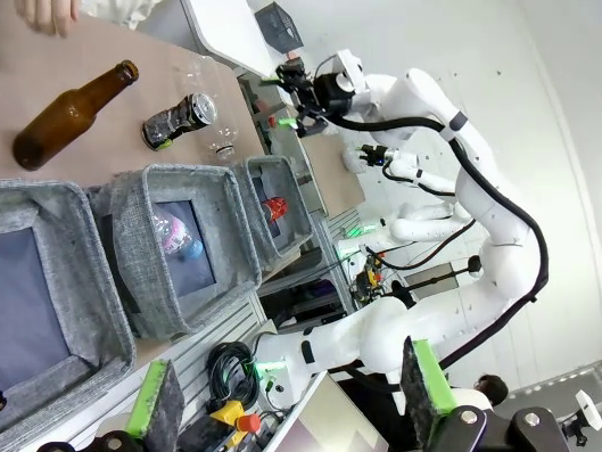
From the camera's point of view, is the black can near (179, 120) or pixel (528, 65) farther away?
pixel (528, 65)

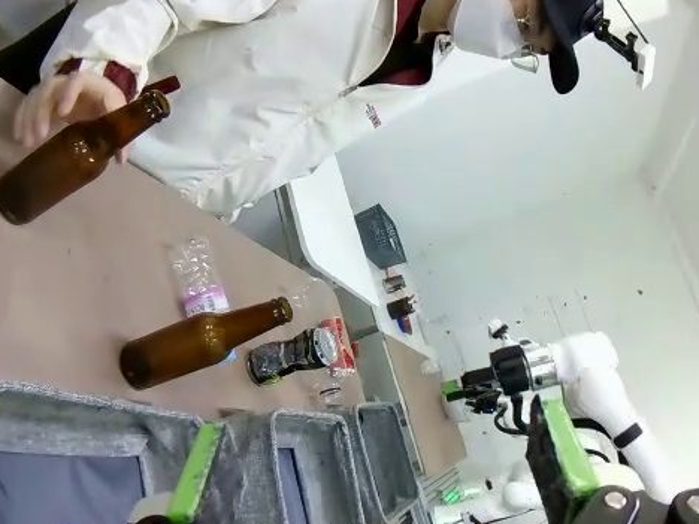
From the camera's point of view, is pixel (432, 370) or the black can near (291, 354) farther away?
pixel (432, 370)

